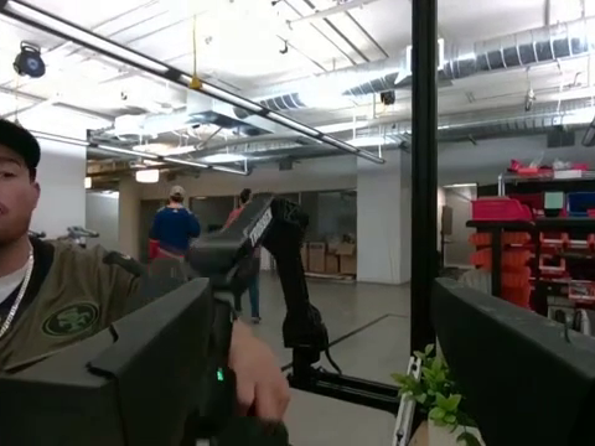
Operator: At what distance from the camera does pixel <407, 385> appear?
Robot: 58 cm
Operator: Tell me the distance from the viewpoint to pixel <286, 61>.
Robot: 384 cm
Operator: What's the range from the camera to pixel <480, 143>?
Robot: 467 cm
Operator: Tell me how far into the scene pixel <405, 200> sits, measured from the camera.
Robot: 552 cm
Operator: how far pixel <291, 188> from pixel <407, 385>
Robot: 503 cm
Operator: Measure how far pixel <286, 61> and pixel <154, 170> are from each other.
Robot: 247 cm
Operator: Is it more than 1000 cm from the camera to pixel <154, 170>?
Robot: no
